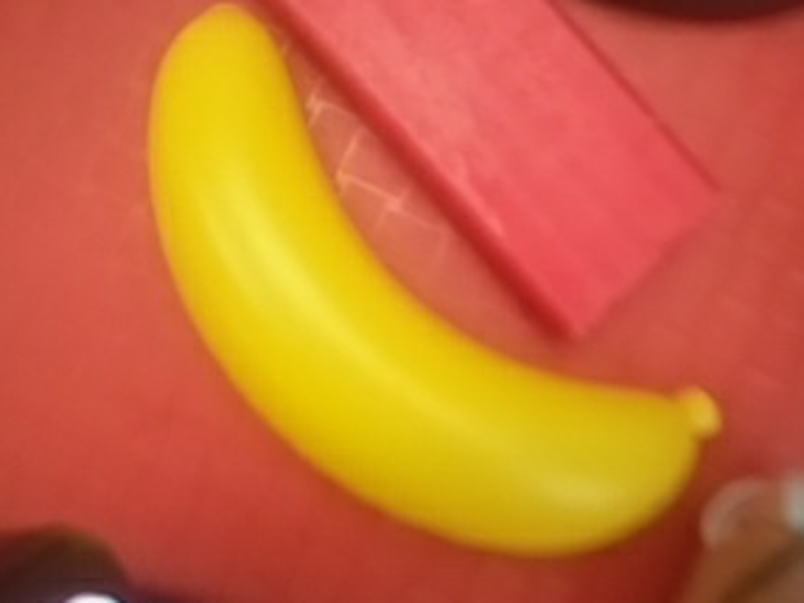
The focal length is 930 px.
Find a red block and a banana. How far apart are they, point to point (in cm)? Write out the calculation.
Red block: at (530, 141), depth ≈ 12.5 cm
Banana: at (500, 452), depth ≈ 11.4 cm
Offset across the image ≈ 4.0 cm
Depth offset = 12.5 − 11.4 = 1.1 cm
Total distance = √(offset across the image² + depth offset²) = √(4.0² + 1.1²) = 4.1 cm
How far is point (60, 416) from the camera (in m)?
0.130
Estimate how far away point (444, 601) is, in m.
0.134
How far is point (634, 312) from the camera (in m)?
0.139
